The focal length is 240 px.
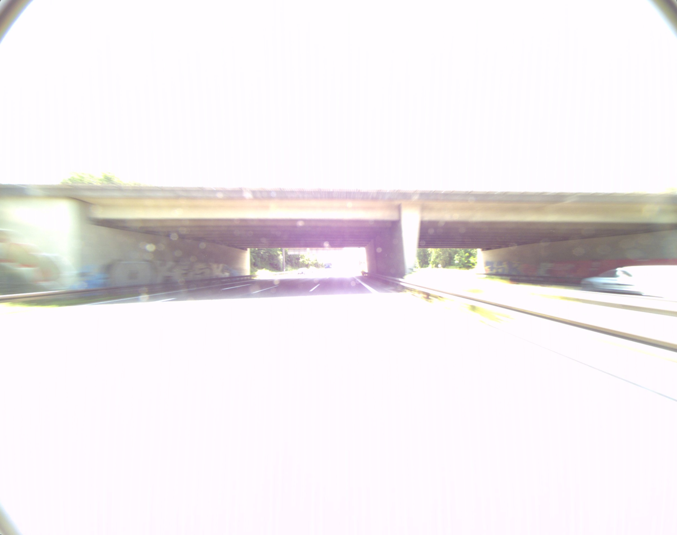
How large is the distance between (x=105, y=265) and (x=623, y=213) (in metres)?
37.2

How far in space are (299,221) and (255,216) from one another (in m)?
2.95

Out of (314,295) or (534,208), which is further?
(534,208)

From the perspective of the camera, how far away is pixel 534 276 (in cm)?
2947

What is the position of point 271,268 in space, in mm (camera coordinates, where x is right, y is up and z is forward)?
(-17565, 371, 61052)

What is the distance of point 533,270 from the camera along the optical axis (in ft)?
105

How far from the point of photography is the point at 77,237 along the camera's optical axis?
14.6 meters

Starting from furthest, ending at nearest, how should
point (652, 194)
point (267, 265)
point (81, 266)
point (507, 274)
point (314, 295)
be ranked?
point (267, 265) > point (507, 274) > point (652, 194) > point (81, 266) > point (314, 295)

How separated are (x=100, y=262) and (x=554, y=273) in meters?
44.1

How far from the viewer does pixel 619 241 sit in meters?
22.0

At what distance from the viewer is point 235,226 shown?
18719 mm

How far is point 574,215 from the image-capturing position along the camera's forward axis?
1743 centimetres

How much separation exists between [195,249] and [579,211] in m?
34.8

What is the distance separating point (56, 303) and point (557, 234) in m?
42.2

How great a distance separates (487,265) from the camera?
4190cm

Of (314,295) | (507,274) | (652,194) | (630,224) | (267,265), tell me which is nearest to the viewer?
(314,295)

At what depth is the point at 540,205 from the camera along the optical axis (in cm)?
1639

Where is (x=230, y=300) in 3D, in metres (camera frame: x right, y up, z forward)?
(-5.88, -1.65, 12.80)

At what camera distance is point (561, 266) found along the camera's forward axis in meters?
27.8

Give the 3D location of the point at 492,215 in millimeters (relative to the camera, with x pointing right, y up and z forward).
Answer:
(10964, 3904, 17038)

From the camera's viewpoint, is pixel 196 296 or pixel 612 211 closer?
pixel 196 296

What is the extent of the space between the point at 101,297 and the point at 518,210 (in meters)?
29.5

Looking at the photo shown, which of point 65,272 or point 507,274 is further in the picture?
point 507,274
